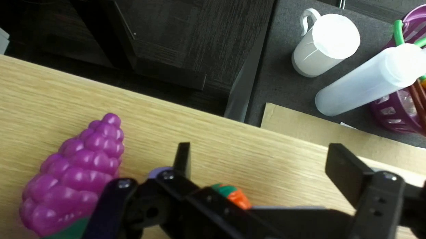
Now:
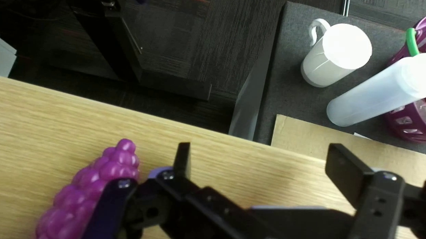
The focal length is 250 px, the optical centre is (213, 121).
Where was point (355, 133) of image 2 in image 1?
[341, 123]
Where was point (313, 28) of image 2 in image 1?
[304, 18]
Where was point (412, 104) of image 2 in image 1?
[396, 94]
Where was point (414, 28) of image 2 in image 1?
[402, 20]
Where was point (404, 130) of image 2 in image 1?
[389, 121]
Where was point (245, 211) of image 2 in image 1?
on the gripper
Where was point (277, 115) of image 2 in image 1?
[267, 104]
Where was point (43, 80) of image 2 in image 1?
hidden
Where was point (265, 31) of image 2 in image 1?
[261, 23]
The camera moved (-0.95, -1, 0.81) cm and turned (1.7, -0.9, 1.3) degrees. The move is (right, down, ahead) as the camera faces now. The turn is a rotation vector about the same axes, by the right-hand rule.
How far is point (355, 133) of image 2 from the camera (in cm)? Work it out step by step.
Same point in image 1: (341, 123)
Lens distortion: small
With the camera's turn undone = (341, 123) rotated by (-1.7, 0.9, -1.3) degrees = (346, 127)
Parallax in x = 346 - 355 = -9 px, too small to triangulate
Estimated depth ≈ 42.9 cm
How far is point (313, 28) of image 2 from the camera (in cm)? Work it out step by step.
Same point in image 1: (304, 18)
Lens distortion: small
With the camera's turn undone = (304, 18) rotated by (-1.7, 0.9, -1.3) degrees = (305, 24)
Parallax in x = 305 - 313 = -8 px, too small to triangulate
Estimated depth ≈ 41.2 cm
